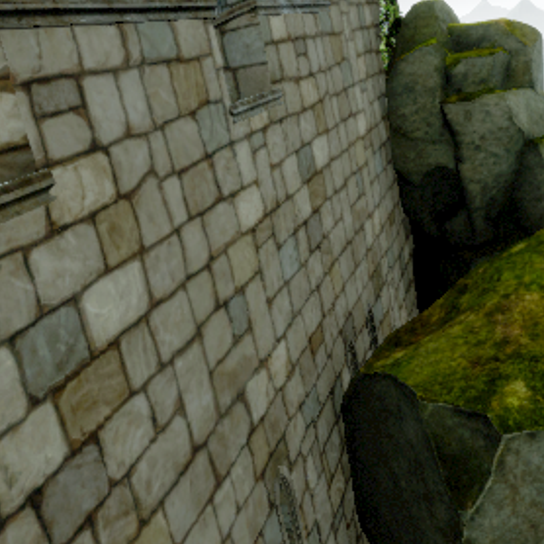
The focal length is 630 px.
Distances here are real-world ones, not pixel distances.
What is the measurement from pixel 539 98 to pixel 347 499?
6.52m

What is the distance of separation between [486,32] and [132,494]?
8705mm

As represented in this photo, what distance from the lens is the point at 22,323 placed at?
9.58ft

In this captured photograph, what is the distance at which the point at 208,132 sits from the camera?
456 centimetres

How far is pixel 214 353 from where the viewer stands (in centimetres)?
450

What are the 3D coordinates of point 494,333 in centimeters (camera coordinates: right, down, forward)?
(192, 50, 548)

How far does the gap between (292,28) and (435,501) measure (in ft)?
15.1

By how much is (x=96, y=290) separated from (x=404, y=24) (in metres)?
8.42

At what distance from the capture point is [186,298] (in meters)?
4.21

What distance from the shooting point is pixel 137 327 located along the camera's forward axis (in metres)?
3.71

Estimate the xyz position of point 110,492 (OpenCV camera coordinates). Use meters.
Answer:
(-0.84, 1.13, 3.45)

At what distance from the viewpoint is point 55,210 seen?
10.3 feet

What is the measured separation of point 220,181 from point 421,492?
122 inches

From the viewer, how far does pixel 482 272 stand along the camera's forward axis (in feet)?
22.5

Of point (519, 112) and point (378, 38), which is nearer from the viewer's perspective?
point (519, 112)

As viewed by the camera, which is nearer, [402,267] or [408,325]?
[408,325]

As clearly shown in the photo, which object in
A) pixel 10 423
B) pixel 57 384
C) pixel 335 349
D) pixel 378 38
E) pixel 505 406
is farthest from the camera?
pixel 378 38

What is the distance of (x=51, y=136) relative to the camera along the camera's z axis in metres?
3.11

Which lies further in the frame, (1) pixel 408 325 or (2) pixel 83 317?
(1) pixel 408 325

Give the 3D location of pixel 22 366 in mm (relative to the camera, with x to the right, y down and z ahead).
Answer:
(-1124, 411, 2911)

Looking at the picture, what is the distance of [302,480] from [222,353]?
6.19 feet

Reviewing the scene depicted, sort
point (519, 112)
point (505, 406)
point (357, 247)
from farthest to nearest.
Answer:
1. point (519, 112)
2. point (357, 247)
3. point (505, 406)

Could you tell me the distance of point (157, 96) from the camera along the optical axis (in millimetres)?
3977
